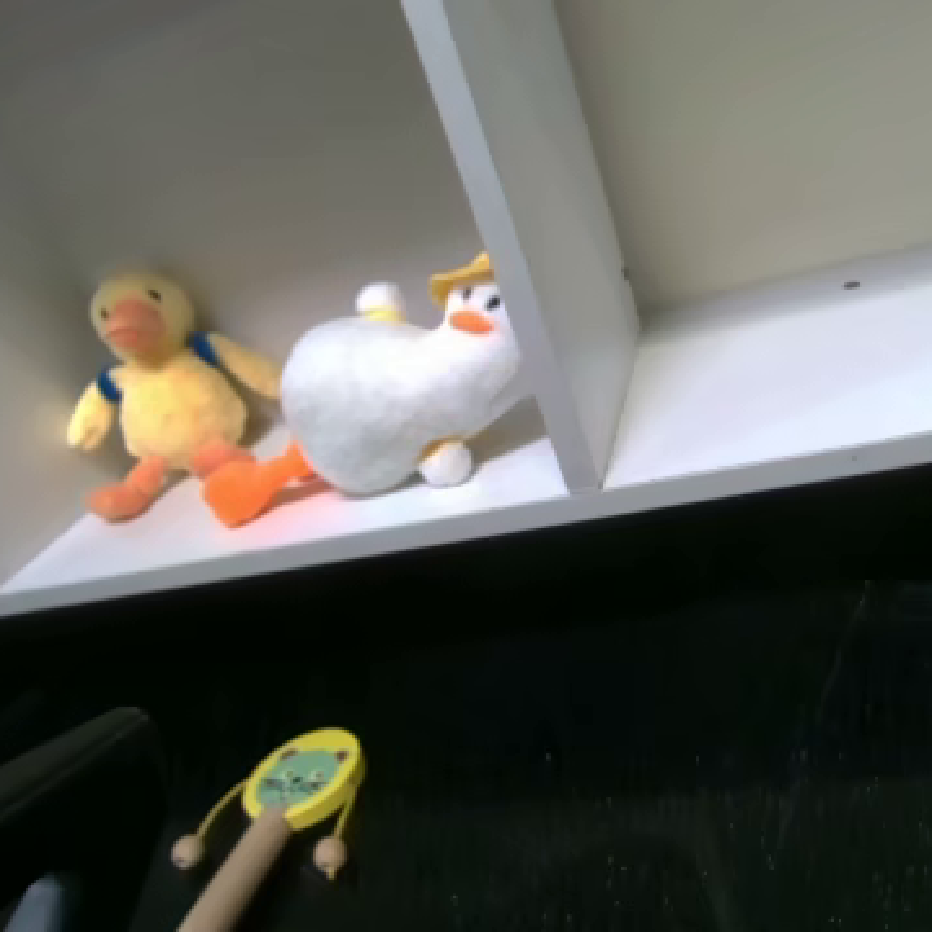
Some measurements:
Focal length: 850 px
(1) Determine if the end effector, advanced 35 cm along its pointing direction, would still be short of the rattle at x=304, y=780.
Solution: no
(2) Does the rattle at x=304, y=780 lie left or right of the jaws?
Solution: left
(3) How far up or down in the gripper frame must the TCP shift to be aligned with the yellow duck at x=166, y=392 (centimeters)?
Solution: 10.2 down
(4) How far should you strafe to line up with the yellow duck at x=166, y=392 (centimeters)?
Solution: 22.0 to the left
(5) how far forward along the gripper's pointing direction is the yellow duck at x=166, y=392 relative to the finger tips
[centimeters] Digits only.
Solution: 34.1
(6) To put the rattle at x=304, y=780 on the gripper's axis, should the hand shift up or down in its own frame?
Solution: down
